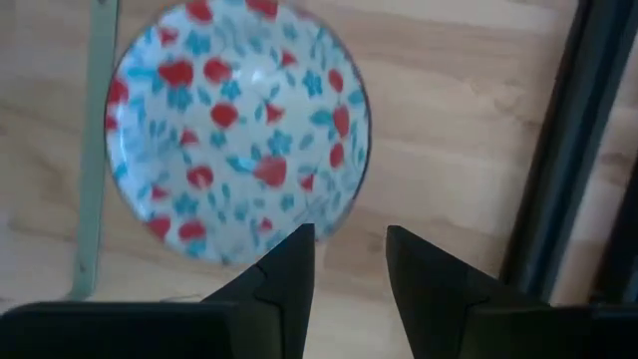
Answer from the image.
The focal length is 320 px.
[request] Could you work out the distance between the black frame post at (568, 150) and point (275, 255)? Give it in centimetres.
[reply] about 17.2cm
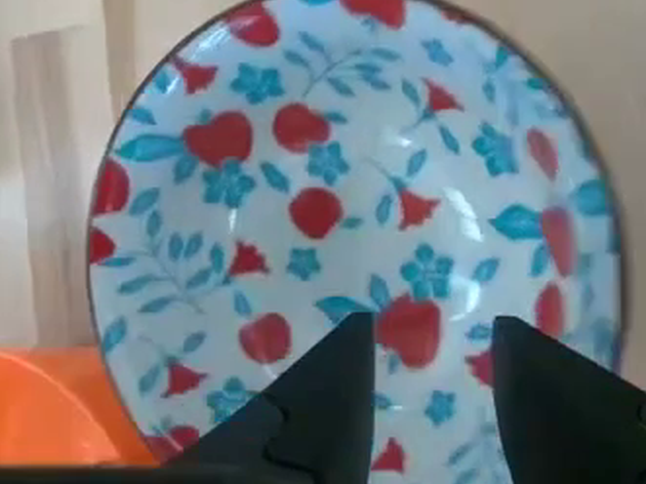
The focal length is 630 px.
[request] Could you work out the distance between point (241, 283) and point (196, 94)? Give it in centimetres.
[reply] about 5.6cm
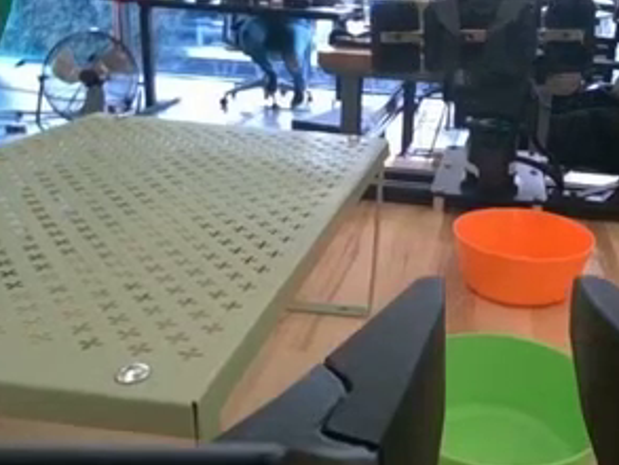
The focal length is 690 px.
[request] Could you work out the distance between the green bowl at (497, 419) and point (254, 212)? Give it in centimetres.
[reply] about 18.8cm
